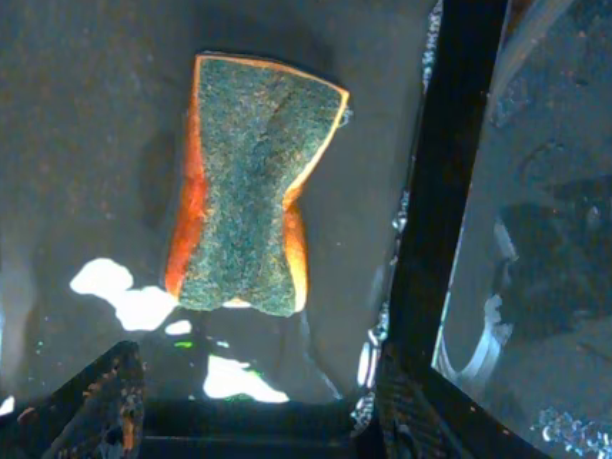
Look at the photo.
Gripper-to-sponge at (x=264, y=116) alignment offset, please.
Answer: Right by 0.002 meters; up by 0.029 meters.
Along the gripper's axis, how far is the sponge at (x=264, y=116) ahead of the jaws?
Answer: 0.083 meters.
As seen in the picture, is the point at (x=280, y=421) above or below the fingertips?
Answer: Below.
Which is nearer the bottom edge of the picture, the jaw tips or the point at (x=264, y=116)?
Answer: The jaw tips.
